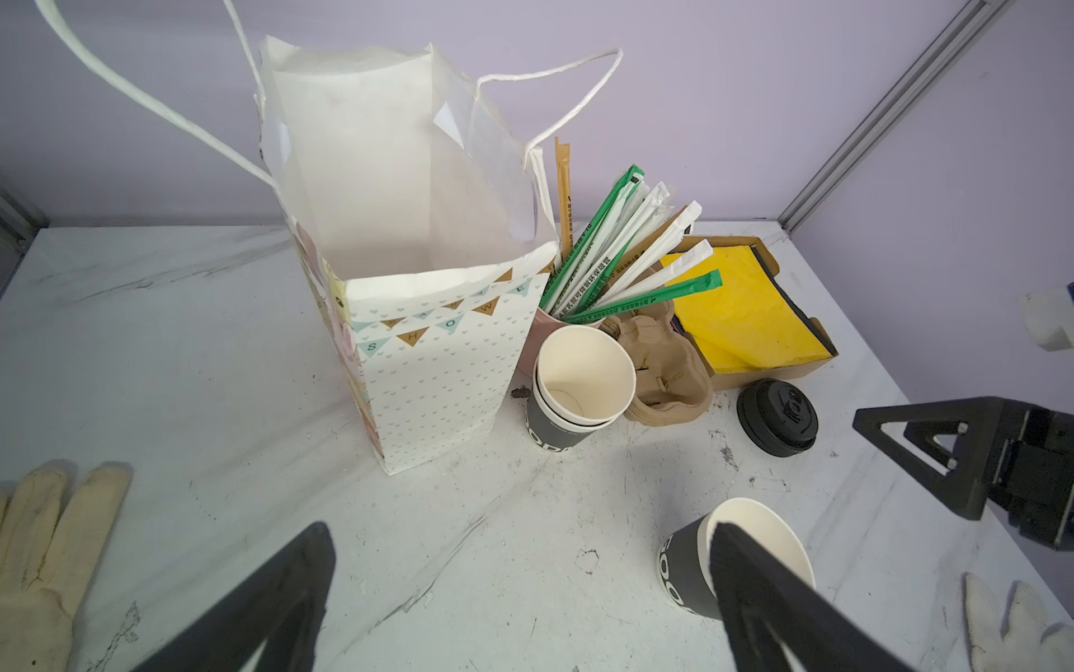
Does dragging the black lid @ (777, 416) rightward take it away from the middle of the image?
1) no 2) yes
2
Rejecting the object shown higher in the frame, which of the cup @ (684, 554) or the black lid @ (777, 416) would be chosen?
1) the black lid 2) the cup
2
